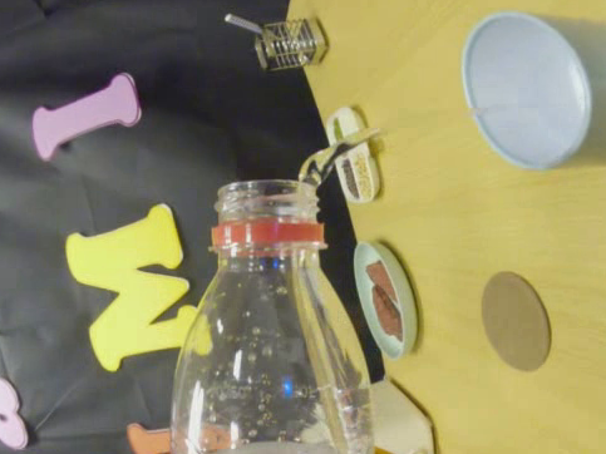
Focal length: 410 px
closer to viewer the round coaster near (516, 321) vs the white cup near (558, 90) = the white cup
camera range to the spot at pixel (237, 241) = 10.1cm
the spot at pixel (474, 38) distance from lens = 13.9cm
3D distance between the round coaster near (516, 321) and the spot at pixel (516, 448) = 16.7cm
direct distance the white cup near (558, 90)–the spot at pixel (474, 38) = 4.3cm
